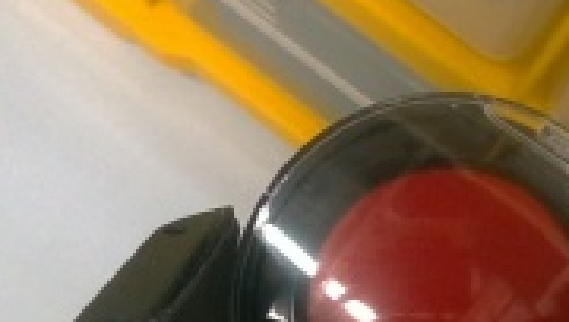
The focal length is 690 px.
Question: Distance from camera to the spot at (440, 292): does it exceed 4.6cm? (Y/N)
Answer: Y.

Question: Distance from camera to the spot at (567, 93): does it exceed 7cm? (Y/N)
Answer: Y.

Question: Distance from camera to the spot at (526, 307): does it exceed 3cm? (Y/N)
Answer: Y.

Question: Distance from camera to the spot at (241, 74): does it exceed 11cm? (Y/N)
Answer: Y.

